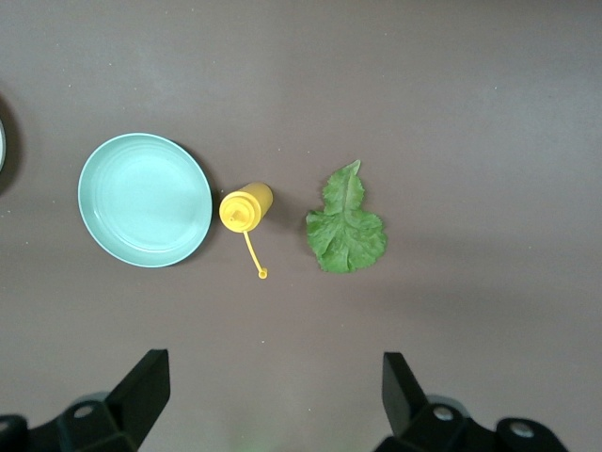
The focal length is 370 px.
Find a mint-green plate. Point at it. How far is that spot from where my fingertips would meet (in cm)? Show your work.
Where the fingertips would meet: at (279, 360), depth ≈ 16.4 cm
Mint-green plate: at (143, 192), depth ≈ 54.5 cm
Forward = object depth - fingertip depth = 54.5 - 16.4 = 38.1 cm
Right of the fingertips ≈ -22.9 cm
Down from the fingertips ≈ -11.2 cm
Total distance = sqrt(forward^2 + right^2 + down^2) = sqrt(38.1^2 + (-22.9)^2 + (-11.2)^2) = 45.8 cm
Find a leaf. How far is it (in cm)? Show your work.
Position in the image: (345, 235)
Edges: (327, 184), (358, 267)
Apparent span = sqrt((358 - 327)^2 + (267 - 184)^2) = 89 px
True span ≈ 13.7 cm
Distance = focal length * true span / apparent span = 370 * 13.7 / 89 = 57.0 cm
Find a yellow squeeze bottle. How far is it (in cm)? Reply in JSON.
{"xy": [245, 206], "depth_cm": 40.0}
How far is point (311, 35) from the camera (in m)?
0.50
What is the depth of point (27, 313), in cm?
60.2
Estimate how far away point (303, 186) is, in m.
0.54
